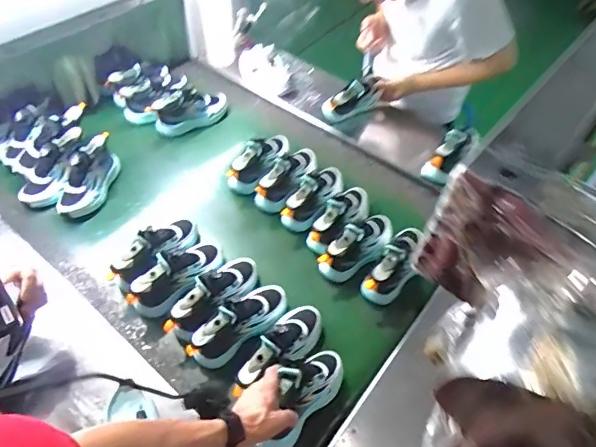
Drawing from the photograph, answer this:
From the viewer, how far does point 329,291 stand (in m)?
0.937

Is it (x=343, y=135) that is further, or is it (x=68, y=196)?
(x=343, y=135)

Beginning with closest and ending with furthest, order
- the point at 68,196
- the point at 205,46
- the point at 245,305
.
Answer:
the point at 245,305 < the point at 68,196 < the point at 205,46

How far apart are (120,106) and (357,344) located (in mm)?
944

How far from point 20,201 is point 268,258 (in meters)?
0.634

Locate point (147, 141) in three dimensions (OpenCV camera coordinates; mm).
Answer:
(-419, -228, 1164)

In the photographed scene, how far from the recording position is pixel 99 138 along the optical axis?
1082 millimetres

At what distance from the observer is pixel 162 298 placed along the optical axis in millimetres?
863

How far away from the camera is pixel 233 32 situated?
1426mm

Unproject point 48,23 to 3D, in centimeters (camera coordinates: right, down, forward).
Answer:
(-61.3, -49.2, 102.7)

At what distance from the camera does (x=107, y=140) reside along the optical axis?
1.087 meters

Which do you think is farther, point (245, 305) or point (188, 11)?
point (188, 11)

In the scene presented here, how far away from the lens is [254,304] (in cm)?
83.1

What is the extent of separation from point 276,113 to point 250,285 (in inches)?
24.22

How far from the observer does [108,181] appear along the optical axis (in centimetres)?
106.6

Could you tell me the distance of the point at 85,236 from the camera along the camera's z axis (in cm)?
105.5

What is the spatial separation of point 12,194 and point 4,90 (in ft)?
0.856

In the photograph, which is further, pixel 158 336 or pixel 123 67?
pixel 123 67

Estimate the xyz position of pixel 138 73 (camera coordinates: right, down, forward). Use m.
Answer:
(-0.455, -0.429, 1.194)

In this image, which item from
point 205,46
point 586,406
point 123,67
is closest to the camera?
point 586,406

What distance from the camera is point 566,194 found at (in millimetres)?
210

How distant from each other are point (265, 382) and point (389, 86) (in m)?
0.909

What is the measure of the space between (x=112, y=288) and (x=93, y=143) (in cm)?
39.4
